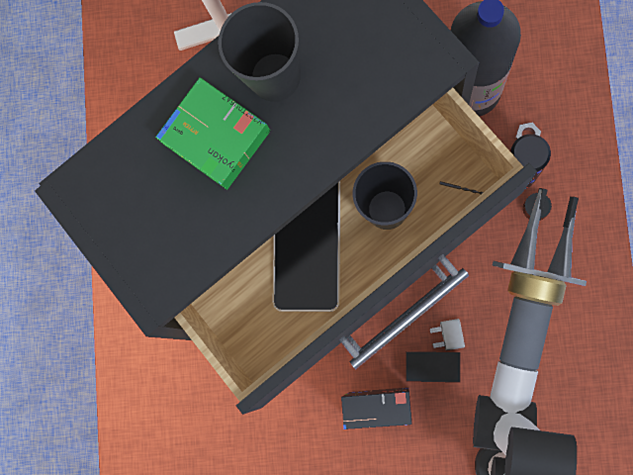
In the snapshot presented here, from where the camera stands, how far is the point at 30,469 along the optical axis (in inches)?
79.85

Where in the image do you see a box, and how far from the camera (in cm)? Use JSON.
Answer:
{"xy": [432, 366], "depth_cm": 124.9}

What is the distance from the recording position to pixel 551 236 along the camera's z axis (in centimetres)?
130.8

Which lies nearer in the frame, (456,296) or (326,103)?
(326,103)

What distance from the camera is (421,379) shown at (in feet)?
4.095

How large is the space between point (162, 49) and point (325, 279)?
0.578 meters

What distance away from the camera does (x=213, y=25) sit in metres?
1.392

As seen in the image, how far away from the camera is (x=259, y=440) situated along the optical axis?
1311mm

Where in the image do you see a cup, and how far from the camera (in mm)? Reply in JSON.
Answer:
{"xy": [262, 49], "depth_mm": 906}

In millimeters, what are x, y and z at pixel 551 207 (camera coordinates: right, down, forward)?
(340, -44, 1287)

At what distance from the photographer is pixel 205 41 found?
1.394 metres

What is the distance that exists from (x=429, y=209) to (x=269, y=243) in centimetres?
19.0

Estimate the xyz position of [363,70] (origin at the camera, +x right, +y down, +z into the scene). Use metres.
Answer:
(0.048, -0.171, 0.912)

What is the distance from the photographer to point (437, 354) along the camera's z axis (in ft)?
4.102

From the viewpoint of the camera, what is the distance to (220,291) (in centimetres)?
103.8

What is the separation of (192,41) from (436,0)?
0.384 meters

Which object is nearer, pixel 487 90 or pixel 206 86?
pixel 206 86

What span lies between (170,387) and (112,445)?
4.84 inches

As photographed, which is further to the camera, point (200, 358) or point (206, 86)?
point (200, 358)

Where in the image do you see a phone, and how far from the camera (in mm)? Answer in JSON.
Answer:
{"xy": [310, 258], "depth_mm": 1024}
